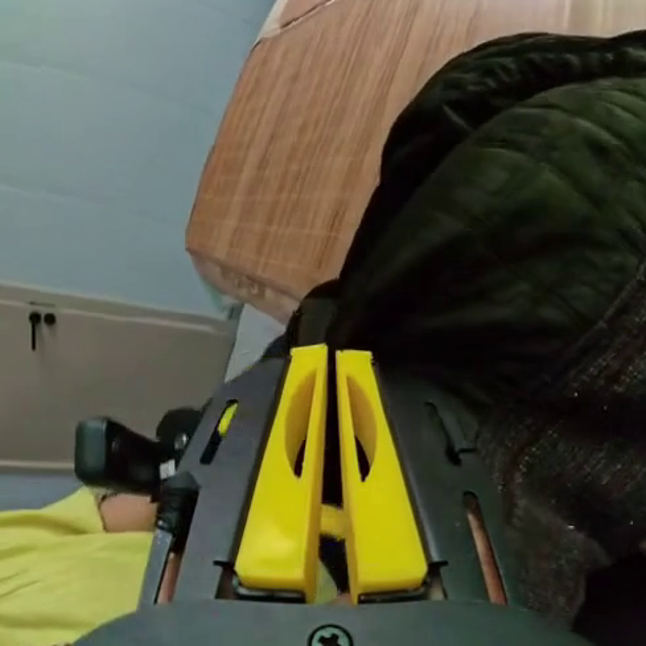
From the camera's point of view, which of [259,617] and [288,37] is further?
[288,37]

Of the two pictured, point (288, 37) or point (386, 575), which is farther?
point (288, 37)

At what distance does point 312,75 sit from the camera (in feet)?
1.932

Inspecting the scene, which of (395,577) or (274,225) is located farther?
(274,225)

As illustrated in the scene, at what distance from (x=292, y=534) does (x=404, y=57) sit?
1.768 ft

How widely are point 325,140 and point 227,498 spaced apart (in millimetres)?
533

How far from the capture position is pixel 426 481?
0.071 meters

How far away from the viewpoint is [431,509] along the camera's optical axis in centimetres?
6.5

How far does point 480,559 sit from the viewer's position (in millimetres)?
56

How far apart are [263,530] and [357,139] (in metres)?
0.484

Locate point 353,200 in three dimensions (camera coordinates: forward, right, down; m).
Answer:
(0.434, 0.036, -0.149)

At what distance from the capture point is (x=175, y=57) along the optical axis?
1.358 metres

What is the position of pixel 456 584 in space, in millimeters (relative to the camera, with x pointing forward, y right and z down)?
(52, 24, 46)

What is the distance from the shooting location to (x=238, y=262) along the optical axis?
2.129ft

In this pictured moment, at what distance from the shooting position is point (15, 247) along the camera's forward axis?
4.009ft

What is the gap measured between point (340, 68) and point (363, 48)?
5.3 centimetres

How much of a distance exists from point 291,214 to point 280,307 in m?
0.139

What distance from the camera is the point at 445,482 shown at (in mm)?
70

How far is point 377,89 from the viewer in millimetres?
443

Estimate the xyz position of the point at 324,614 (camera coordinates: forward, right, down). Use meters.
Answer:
(0.044, 0.000, 0.043)
